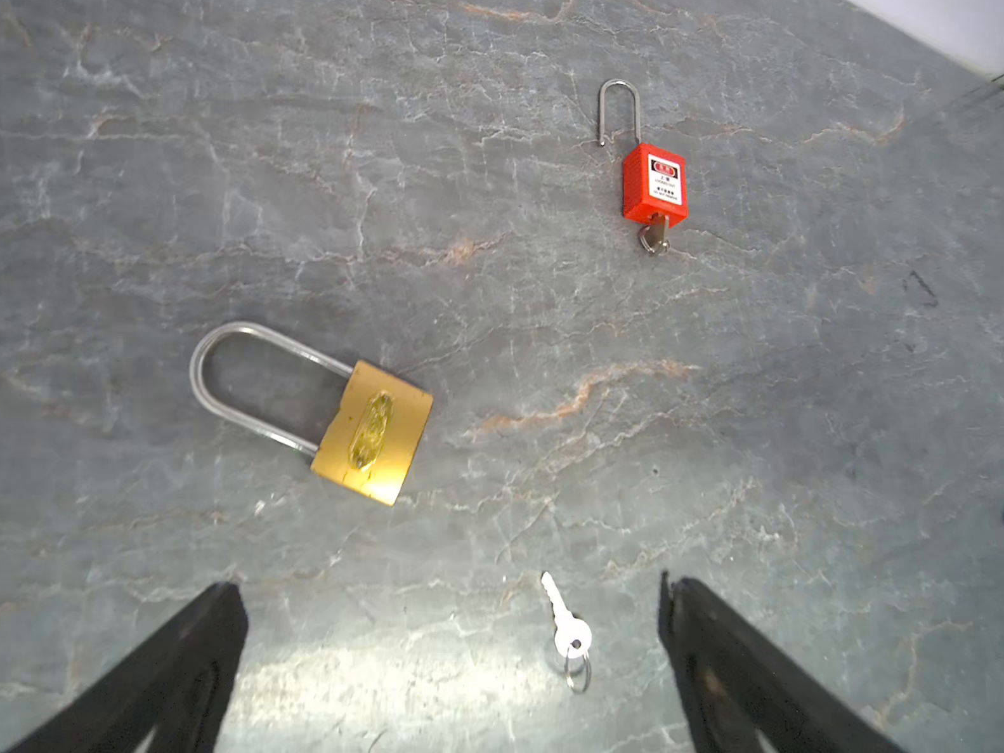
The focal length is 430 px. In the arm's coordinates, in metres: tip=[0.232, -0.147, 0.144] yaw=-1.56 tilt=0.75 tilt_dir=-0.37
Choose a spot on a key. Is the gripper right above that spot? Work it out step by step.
Key: pixel (574, 635)
Where the gripper would land: (352, 533)
Error right in the picture ≈ 0.125 m
Error up in the picture ≈ -0.056 m
Picture right, in the arm's axes = (cos(yaw), sin(yaw)) = (cos(-1.56), sin(-1.56)) = (0.011, -1.000)
Picture up, in the arm's axes = (-sin(yaw), cos(yaw)) = (1.000, 0.011)
Move = error right * picture right + error up * picture up = 0.125 * (0.011, -1.000) + (-0.056) * (1.000, 0.011) = (-0.055, -0.126) m
Target = tip + move = (0.232, -0.147) + (-0.055, -0.126) = (0.177, -0.273) m
Length of the move = sqrt((-0.055)^2 + (-0.126)^2) = 0.137 m
Lined up (within 0.02 m)? 0.137 >= 0.02, so no
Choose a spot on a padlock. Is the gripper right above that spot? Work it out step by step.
Padlock: pixel (363, 455)
Where the gripper would land: (352, 533)
Error right in the picture ≈ 0.001 m
Error up in the picture ≈ 0.036 m
Picture right, in the arm's axes = (cos(yaw), sin(yaw)) = (cos(-1.56), sin(-1.56)) = (0.011, -1.000)
Picture up, in the arm's axes = (-sin(yaw), cos(yaw)) = (1.000, 0.011)
Move = error right * picture right + error up * picture up = 0.001 * (0.011, -1.000) + 0.036 * (1.000, 0.011) = (0.036, -0.001) m
Target = tip + move = (0.232, -0.147) + (0.036, -0.001) = (0.268, -0.148) m
Length of the move = sqrt(0.036^2 + (-0.001)^2) = 0.036 m
Lined up (within 0.02 m)? 0.036 >= 0.02, so no
